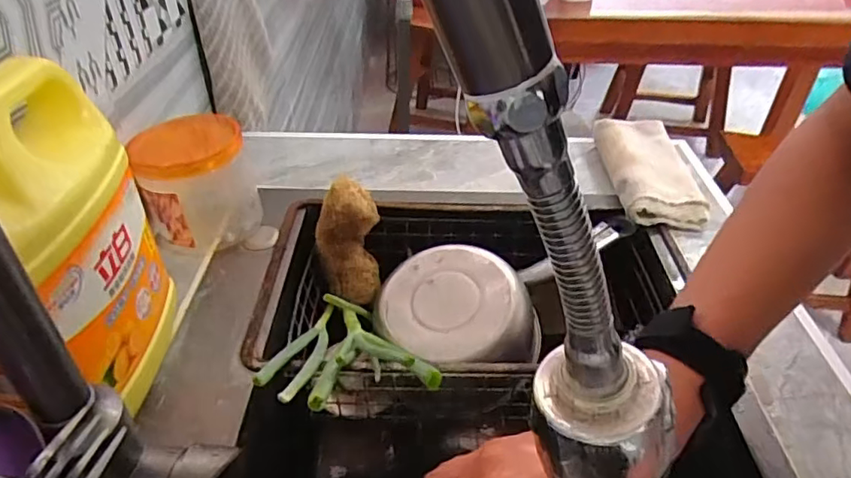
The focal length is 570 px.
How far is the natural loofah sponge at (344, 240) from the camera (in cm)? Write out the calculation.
Opposite edges: (347, 176), (348, 301)
Actual size ≈ 12.7 cm
Apparent size = √((348 - 347)² + (301 - 176)²) = 125 px
Depth = focal length · actual size / apparent size = 570 · 12.7 / 125 = 57.9 cm
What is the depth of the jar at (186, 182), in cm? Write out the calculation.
Opposite edges: (183, 115), (220, 248)
Actual size ≈ 13.2 cm
Apparent size = √((220 - 183)² + (248 - 115)²) = 138 px
Depth = focal length · actual size / apparent size = 570 · 13.2 / 138 = 54.5 cm
